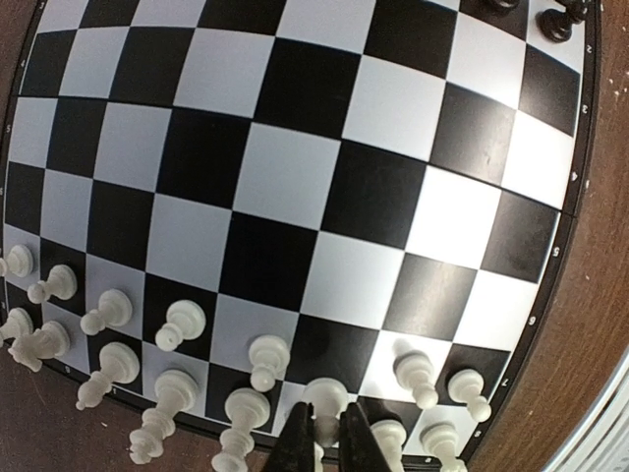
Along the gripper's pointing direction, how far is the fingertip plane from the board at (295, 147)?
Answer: About 2.0 inches
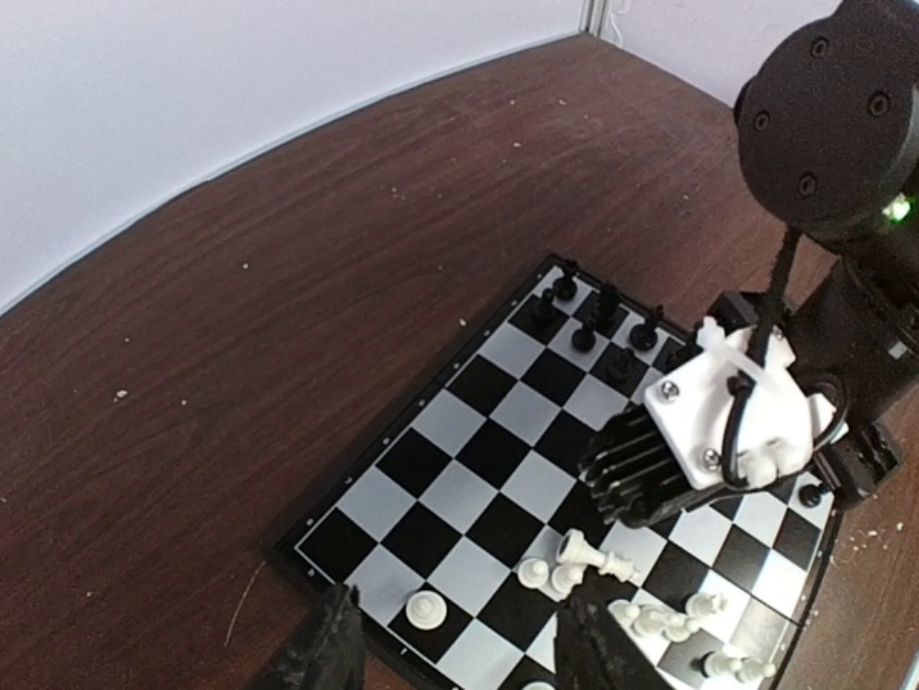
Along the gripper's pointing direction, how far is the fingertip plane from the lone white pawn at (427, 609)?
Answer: About 3.7 inches
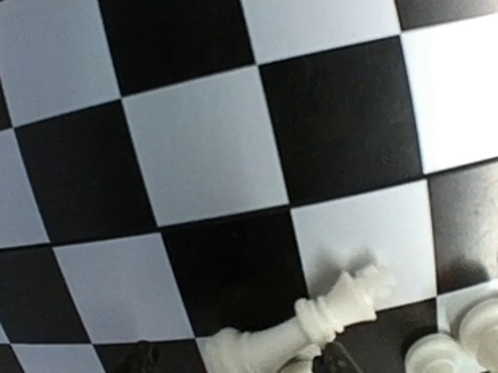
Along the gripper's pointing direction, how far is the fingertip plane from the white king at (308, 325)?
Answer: About 0.3 inches
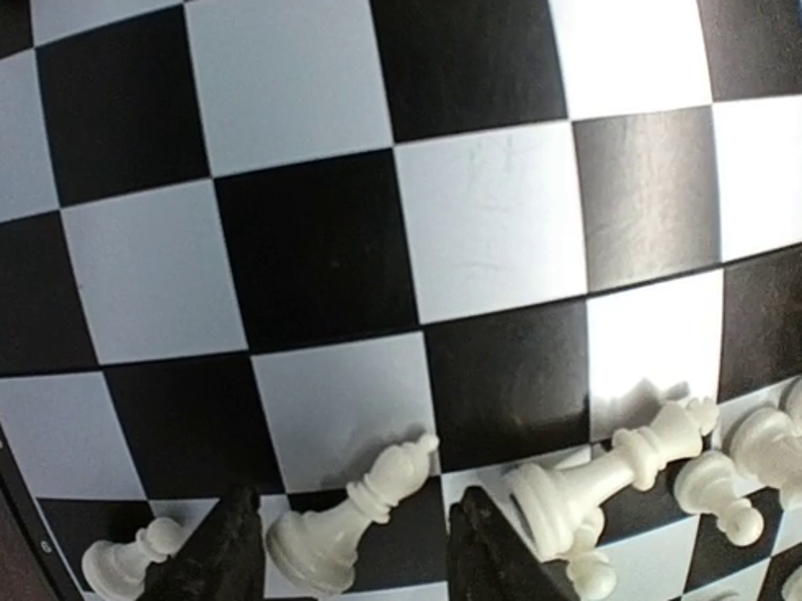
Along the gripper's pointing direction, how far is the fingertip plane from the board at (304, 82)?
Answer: About 1.1 inches
